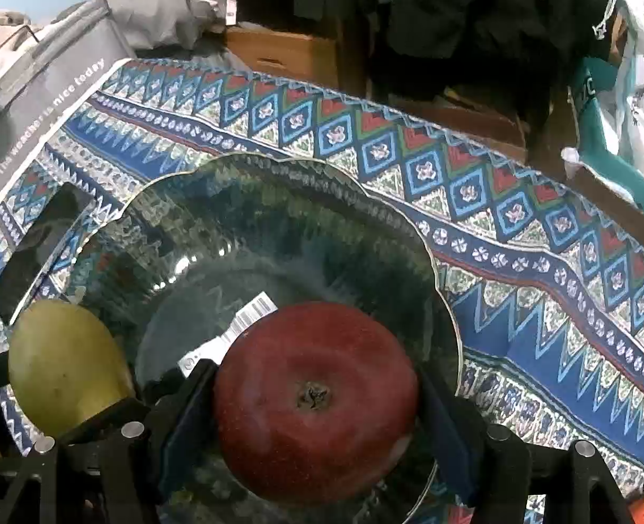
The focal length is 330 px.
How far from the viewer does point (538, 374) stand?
139 millimetres

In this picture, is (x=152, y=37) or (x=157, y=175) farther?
(x=152, y=37)

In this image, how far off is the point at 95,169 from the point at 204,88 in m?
0.145

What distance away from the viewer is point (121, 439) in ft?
0.198

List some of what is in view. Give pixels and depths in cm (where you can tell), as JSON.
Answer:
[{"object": "red apple", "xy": [316, 401], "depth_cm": 8.0}, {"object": "blue patterned cloth", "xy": [514, 235], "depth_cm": 18.6}, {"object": "plate", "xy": [275, 215], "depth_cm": 21.3}, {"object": "barcode sticker", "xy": [234, 326]}]

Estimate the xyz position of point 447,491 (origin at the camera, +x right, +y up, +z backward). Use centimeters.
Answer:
(6.1, -10.7, -11.9)

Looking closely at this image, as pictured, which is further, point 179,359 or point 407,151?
point 407,151

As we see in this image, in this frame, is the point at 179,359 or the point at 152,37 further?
the point at 152,37

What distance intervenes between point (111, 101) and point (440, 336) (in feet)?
1.465

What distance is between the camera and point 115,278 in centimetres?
21.7

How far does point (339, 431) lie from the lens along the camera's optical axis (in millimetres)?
77

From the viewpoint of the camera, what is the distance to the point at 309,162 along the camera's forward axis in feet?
0.622

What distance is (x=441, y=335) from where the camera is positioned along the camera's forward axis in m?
0.134

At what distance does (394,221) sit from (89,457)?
6.13 inches

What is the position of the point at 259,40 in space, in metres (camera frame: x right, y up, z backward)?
(-0.146, 0.540, -0.654)

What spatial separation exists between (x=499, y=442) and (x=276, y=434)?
0.058 metres

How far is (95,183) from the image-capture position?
274 mm

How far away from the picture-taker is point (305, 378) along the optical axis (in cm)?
8.4
